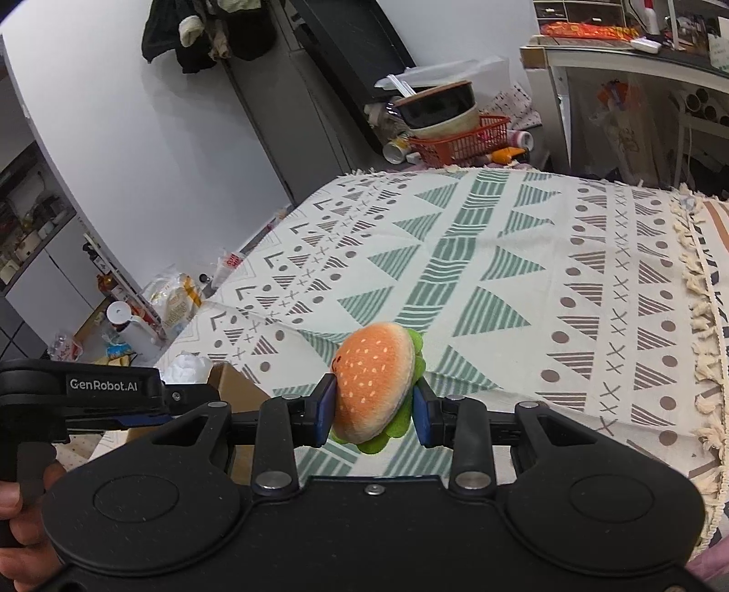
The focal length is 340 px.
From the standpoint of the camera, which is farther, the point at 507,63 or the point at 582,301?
the point at 507,63

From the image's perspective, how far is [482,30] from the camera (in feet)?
2.282

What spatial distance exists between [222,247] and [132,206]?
0.495 meters

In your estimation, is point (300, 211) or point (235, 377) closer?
point (235, 377)

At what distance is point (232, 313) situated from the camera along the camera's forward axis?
520 mm

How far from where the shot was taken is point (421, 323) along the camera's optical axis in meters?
0.367

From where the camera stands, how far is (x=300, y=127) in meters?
1.359

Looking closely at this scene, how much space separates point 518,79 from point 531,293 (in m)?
0.794

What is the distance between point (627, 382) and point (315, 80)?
2.815 feet

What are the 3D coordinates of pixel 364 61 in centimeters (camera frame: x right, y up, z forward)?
(-2.6, 58.4, 69.2)

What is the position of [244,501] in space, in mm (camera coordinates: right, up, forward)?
(-23, -36, 49)

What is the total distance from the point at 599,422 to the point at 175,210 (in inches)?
61.43

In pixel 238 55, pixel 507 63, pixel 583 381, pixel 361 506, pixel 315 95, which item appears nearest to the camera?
pixel 361 506

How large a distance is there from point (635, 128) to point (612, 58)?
13.62 inches

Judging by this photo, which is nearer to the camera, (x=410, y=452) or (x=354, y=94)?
(x=410, y=452)

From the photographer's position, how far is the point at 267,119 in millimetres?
1404

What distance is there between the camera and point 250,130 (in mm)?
1473

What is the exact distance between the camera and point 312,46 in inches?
25.78

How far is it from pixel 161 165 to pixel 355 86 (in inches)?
39.19

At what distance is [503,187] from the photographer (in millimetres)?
507

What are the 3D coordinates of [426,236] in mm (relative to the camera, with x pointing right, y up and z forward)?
(74, 90, 485)

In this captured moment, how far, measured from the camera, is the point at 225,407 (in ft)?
0.286

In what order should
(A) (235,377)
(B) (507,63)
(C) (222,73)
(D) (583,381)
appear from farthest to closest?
1. (C) (222,73)
2. (B) (507,63)
3. (A) (235,377)
4. (D) (583,381)
